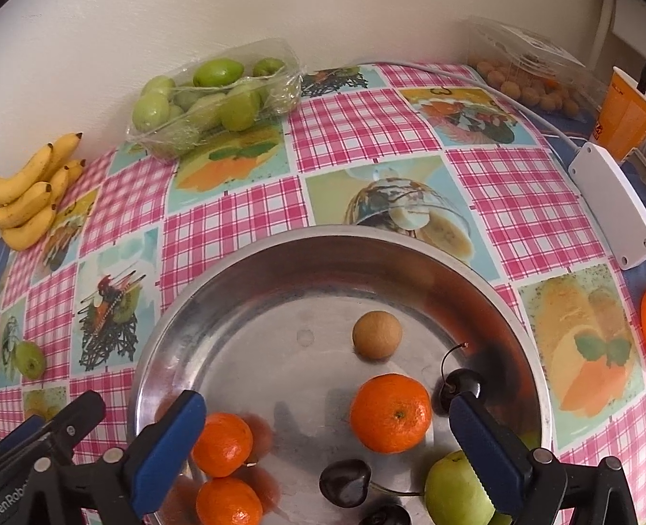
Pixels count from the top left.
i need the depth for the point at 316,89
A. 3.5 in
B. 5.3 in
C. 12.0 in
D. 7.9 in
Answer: C.
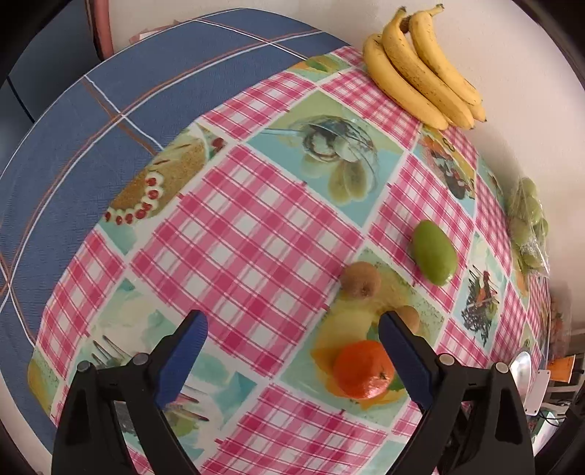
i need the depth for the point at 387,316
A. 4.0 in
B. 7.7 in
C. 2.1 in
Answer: A.
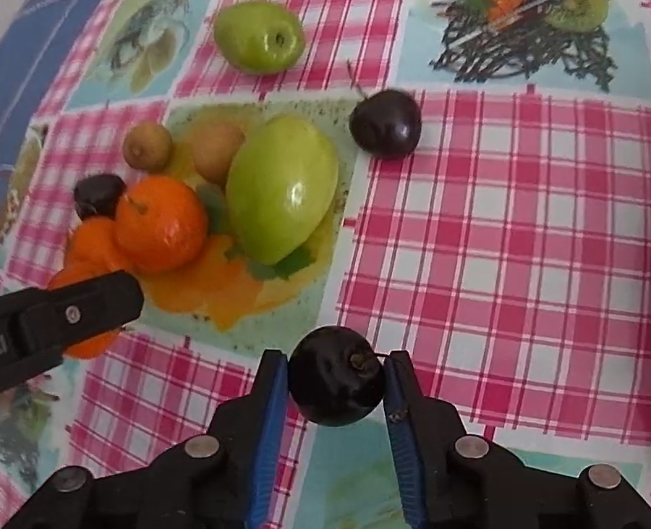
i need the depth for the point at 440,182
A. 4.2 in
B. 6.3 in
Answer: B.
